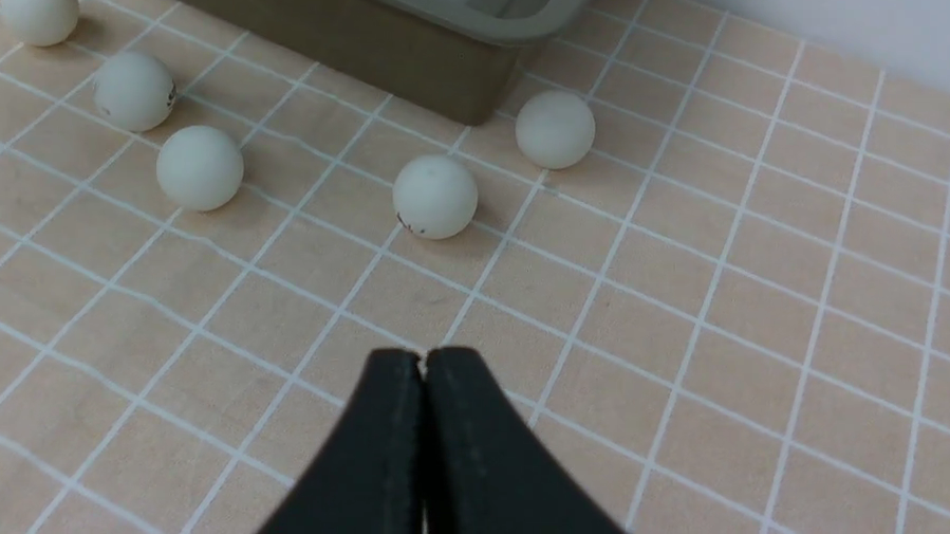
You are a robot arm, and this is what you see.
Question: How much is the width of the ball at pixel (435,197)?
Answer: roughly 3.9 centimeters

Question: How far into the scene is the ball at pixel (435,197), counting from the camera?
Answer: roughly 43.3 centimeters

